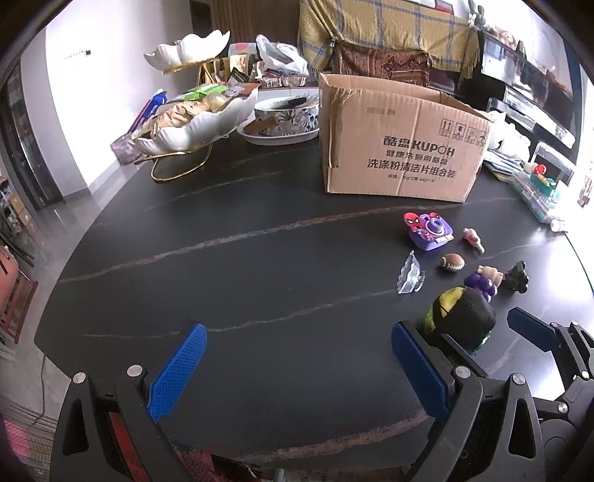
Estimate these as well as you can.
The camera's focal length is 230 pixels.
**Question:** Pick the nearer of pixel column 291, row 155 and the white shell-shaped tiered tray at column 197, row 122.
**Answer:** white shell-shaped tiered tray at column 197, row 122

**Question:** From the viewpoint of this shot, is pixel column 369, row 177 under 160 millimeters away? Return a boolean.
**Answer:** False

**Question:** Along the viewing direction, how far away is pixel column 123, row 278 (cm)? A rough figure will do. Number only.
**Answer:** 24

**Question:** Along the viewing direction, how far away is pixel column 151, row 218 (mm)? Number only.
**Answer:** 309

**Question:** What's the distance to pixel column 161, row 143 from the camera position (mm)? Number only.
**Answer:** 290

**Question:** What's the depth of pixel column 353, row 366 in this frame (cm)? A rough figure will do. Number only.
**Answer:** 17

